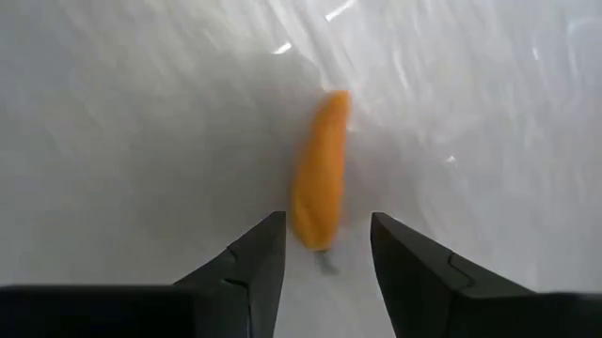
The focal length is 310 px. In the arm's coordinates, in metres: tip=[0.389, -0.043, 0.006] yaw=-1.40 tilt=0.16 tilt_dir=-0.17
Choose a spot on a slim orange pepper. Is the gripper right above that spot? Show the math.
Slim orange pepper: at (320, 178)
Going straight down, the gripper lands at: (331, 222)
Offset right in the image ≈ -0.004 m
Offset up in the image ≈ 0.017 m
Image right, in the arm's axes = (cos(yaw), sin(yaw)) = (cos(-1.40), sin(-1.40)) = (0.170, -0.985)
Image up, in the arm's axes = (-sin(yaw), cos(yaw)) = (0.985, 0.170)
Move = offset right · image right + offset up · image up = -0.004 · (0.170, -0.985) + 0.017 · (0.985, 0.170) = (0.016, 0.007) m
Target = tip + move = (0.389, -0.043) + (0.016, 0.007) = (0.405, -0.036) m
Length of the move = √(0.016² + 0.007²) = 0.017 m
Lined up (within 0.02 m)? 0.017 < 0.02, so yes
